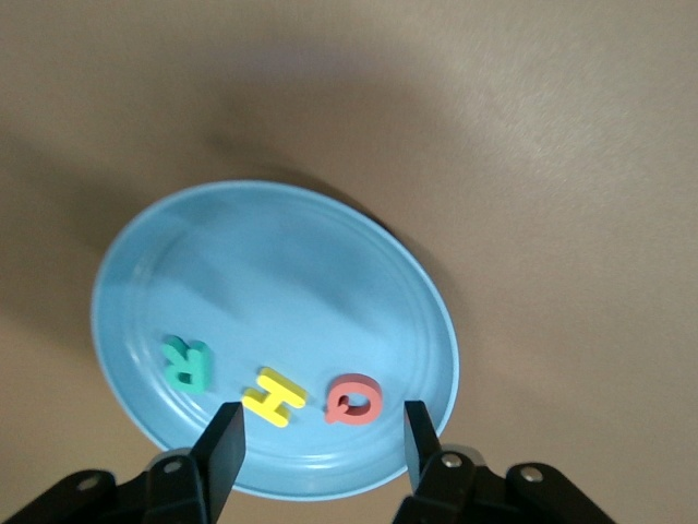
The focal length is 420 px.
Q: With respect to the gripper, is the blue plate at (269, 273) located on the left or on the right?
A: left
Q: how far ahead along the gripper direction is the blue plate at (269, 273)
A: 6.5 centimetres
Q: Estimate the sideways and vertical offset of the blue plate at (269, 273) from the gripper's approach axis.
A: left: 3.1 centimetres, up: 4.7 centimetres
